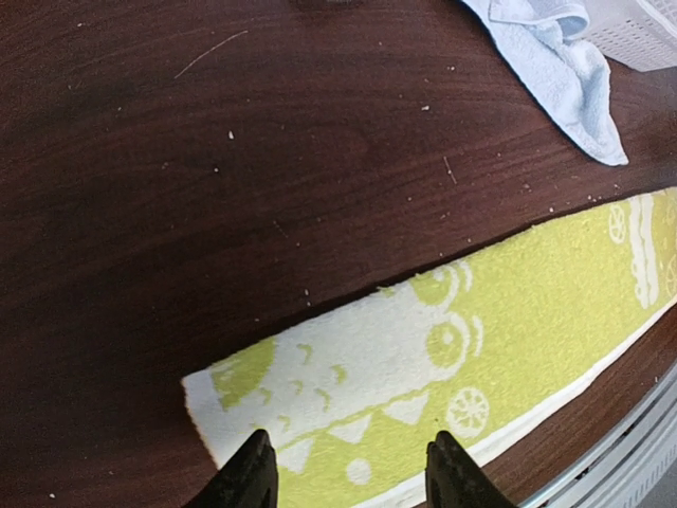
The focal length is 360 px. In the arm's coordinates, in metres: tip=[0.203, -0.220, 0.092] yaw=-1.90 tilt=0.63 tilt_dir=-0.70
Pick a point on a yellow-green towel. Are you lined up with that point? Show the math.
Yellow-green towel: pixel (478, 346)
Spot straight below the gripper: (310, 395)
Offset right in the picture: about 0.096 m
Offset up in the picture: about 0.022 m
Picture right, in the arm's axes = (cos(yaw), sin(yaw)) = (cos(-1.90), sin(-1.90)) = (-0.323, -0.946)
Picture up, in the arm's axes = (-sin(yaw), cos(yaw)) = (0.946, -0.323)
Move = offset right * picture right + offset up * picture up = 0.096 * (-0.323, -0.946) + 0.022 * (0.946, -0.323) = (-0.010, -0.098) m
New position = tip + move = (0.203, -0.220) + (-0.010, -0.098) = (0.193, -0.318) m
Length of the move = sqrt((-0.010)^2 + (-0.098)^2) = 0.099 m
Lined up (within 0.02 m)? 0.099 >= 0.02, so no
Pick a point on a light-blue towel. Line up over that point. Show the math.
Light-blue towel: pixel (565, 73)
Spot straight below the gripper: (310, 395)
Offset right in the picture: about 0.202 m
Offset up in the picture: about 0.236 m
Picture right, in the arm's axes = (cos(yaw), sin(yaw)) = (cos(-1.90), sin(-1.90)) = (-0.323, -0.946)
Picture up, in the arm's axes = (-sin(yaw), cos(yaw)) = (0.946, -0.323)
Move = offset right * picture right + offset up * picture up = 0.202 * (-0.323, -0.946) + 0.236 * (0.946, -0.323) = (0.158, -0.267) m
New position = tip + move = (0.203, -0.220) + (0.158, -0.267) = (0.361, -0.487) m
Length of the move = sqrt(0.158^2 + (-0.267)^2) = 0.310 m
Lined up already (within 0.02 m)? 0.310 >= 0.02, so no
